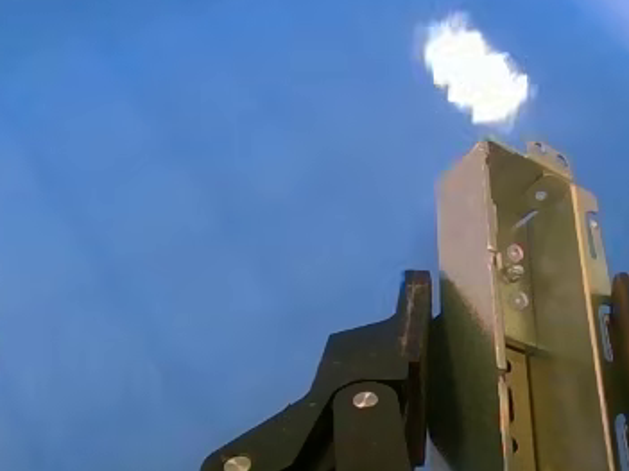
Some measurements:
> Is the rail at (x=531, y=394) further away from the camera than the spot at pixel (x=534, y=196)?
no
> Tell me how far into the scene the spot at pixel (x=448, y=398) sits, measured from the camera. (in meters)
About 0.150 m from the camera.
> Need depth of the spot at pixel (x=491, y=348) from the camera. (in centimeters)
14.4 cm from the camera.
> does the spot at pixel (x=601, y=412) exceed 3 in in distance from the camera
yes
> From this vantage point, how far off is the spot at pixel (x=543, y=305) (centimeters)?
Looks like 15.5 cm.
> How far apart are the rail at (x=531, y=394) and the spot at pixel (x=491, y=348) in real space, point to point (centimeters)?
It's about 1.2 cm.
